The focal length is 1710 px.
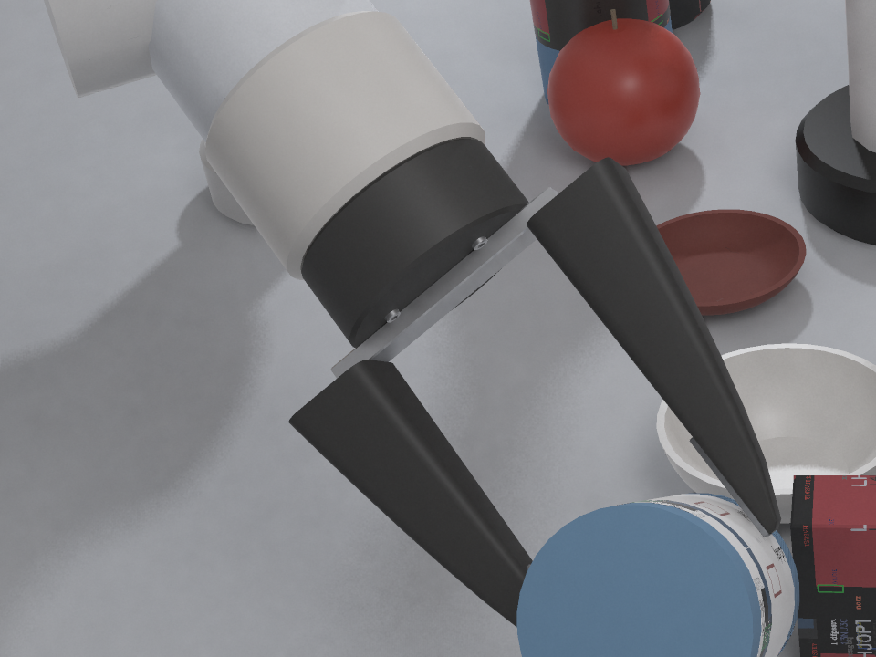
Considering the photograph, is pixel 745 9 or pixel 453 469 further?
pixel 745 9

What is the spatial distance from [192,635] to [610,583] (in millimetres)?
278

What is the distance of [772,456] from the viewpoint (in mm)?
679

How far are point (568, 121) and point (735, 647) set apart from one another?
498 mm

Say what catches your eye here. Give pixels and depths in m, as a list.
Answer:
- bowl (733,256): 0.804 m

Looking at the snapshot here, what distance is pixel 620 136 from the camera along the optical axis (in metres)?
0.863

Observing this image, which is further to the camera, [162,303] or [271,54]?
[162,303]

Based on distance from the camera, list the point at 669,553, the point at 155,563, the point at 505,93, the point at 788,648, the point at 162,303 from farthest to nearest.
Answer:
the point at 505,93, the point at 162,303, the point at 155,563, the point at 788,648, the point at 669,553

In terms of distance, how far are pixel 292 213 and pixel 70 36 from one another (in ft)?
0.291

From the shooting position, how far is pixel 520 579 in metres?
0.493

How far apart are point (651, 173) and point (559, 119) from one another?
0.184 ft

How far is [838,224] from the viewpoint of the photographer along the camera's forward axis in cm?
80.4

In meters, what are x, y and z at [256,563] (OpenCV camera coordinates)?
(-0.072, 0.094, 0.686)

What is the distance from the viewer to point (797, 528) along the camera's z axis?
0.548 m

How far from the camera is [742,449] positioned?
1.565 feet

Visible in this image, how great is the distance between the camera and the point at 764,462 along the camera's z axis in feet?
1.587

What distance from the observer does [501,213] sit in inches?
19.42

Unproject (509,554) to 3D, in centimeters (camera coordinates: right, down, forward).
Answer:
(2.1, 6.5, 49.5)
